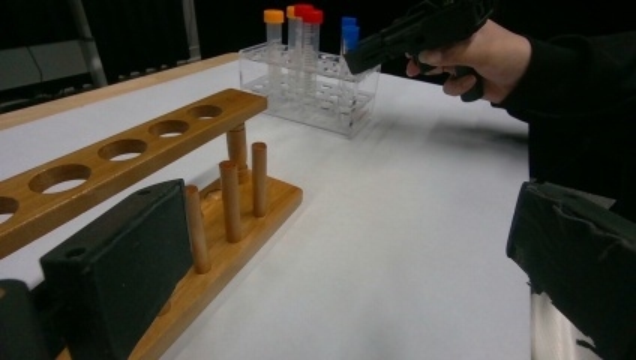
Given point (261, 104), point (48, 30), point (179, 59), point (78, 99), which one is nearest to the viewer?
point (261, 104)

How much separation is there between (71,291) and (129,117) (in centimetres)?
38.9

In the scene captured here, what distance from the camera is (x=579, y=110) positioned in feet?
1.097

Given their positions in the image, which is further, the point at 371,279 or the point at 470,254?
the point at 470,254

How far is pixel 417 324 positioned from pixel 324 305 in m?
0.055

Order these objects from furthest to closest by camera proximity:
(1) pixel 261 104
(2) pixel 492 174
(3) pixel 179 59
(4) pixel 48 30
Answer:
(3) pixel 179 59, (4) pixel 48 30, (2) pixel 492 174, (1) pixel 261 104

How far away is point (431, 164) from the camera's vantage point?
13.54 inches

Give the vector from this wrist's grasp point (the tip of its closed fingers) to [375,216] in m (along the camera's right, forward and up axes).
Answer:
(0.038, 0.154, -0.022)

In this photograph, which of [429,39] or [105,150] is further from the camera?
[429,39]

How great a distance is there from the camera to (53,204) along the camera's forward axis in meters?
0.128

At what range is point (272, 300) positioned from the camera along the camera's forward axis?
0.196m

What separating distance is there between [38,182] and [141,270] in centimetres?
11.5

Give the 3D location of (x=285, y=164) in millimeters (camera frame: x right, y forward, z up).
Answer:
(-32, 324, 16)

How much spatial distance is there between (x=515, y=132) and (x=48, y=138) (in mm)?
544

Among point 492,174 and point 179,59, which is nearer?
point 492,174

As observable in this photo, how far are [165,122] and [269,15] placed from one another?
216 millimetres

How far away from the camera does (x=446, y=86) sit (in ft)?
1.176

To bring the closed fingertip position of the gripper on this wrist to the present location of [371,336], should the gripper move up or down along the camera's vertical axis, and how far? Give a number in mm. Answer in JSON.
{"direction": "down", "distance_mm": 80}

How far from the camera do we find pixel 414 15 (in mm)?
327

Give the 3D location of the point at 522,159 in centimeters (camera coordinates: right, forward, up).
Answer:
(23.2, 36.6, 2.4)

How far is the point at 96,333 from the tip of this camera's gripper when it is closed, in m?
0.077

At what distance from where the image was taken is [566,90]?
1.064 feet

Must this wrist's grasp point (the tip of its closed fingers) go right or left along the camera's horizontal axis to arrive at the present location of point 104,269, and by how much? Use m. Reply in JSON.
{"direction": "left", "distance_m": 0.047}

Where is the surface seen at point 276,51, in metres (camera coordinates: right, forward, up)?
(-0.048, 0.375, 0.148)

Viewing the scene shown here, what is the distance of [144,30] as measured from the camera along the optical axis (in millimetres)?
2193

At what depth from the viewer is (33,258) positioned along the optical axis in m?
0.208

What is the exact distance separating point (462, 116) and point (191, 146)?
0.397 metres
